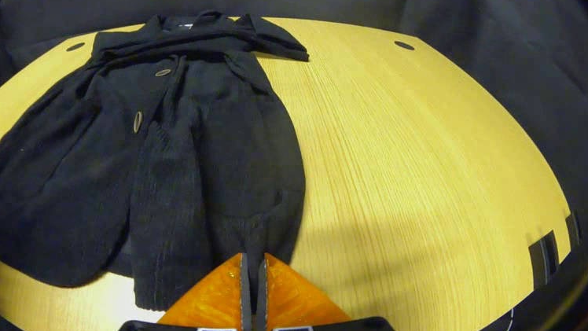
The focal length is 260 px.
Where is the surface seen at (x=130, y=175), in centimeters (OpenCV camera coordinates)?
(-12.5, 0.8, 17.0)

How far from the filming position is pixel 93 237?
12.9cm

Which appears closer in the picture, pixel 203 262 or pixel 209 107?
pixel 203 262

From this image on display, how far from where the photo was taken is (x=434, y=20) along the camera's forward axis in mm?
636

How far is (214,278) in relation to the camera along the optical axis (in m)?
0.111

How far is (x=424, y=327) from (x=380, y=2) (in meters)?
0.844

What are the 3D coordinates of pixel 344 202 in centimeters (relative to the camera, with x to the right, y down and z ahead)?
(4.1, 3.2, 20.0)

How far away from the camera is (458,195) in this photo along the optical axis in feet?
0.729

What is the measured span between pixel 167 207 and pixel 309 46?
421 mm

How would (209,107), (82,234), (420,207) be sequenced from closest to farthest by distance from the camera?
(82,234)
(420,207)
(209,107)

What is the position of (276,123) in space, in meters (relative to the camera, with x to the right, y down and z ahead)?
(-0.016, -0.046, 0.246)

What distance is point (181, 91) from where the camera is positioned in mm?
263

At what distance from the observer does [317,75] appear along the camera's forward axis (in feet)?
1.145

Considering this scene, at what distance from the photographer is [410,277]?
0.159m

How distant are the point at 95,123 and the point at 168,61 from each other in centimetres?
16.0

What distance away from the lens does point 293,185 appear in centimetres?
19.7

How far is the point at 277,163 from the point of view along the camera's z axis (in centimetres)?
21.1

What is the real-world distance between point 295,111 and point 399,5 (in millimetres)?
682

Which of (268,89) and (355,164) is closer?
(355,164)

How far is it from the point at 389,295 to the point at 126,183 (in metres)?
0.212

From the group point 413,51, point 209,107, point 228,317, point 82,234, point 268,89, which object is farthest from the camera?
point 413,51

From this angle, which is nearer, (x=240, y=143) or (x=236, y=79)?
(x=240, y=143)

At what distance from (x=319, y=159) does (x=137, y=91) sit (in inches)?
8.84
